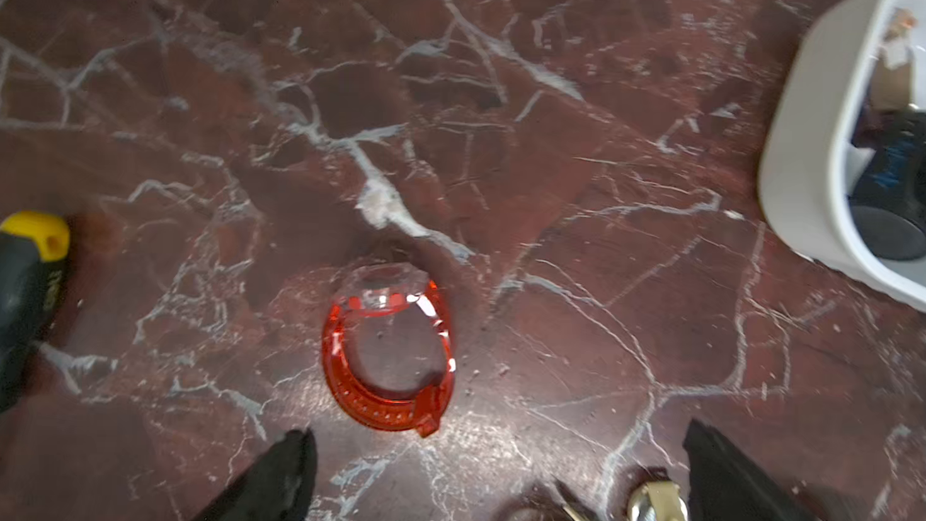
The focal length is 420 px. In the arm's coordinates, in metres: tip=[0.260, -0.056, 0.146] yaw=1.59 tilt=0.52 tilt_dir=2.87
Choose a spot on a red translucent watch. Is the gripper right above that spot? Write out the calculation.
Red translucent watch: pixel (335, 347)
Going straight down, the gripper lands at: (459, 312)
Offset right in the image ≈ -0.061 m
Offset up in the image ≈ -0.011 m
Image right, in the arm's axes = (cos(yaw), sin(yaw)) = (cos(1.59), sin(1.59)) = (-0.019, 1.000)
Image up, in the arm's axes = (-sin(yaw), cos(yaw)) = (-1.000, -0.019)
Move = offset right * image right + offset up * image up = -0.061 * (-0.019, 1.000) + (-0.011) * (-1.000, -0.019) = (0.012, -0.061) m
New position = tip + move = (0.260, -0.056) + (0.012, -0.061) = (0.272, -0.117) m
Distance to move = sqrt(0.012^2 + (-0.061)^2) = 0.062 m
Lined up (within 0.02 m)? 0.062 >= 0.02, so no
